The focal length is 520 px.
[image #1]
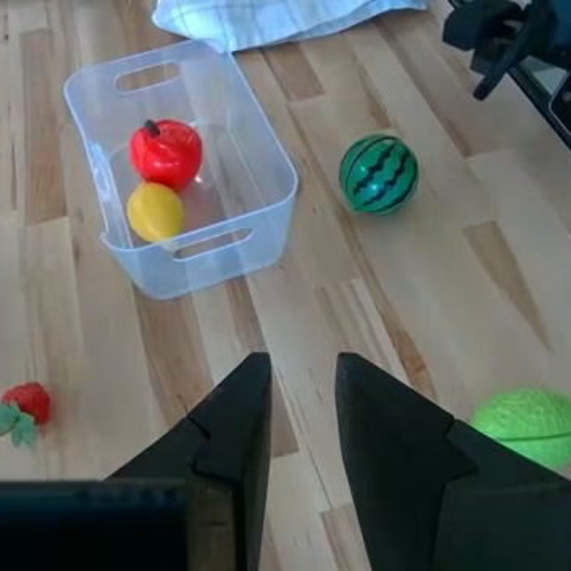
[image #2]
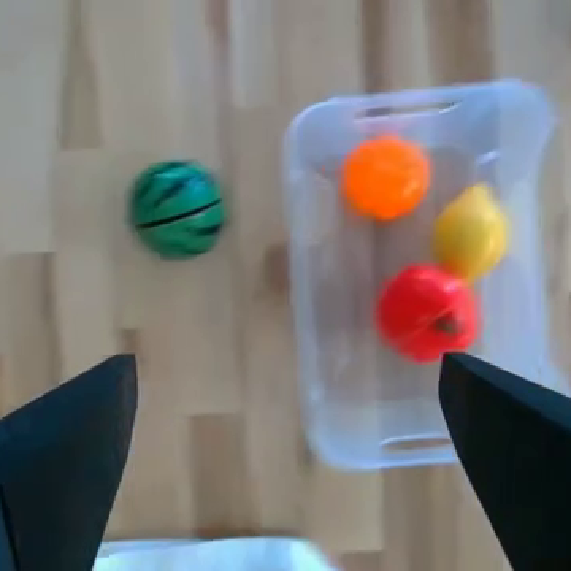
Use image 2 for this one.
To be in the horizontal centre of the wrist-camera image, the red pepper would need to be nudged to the left.
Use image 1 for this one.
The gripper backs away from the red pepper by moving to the right.
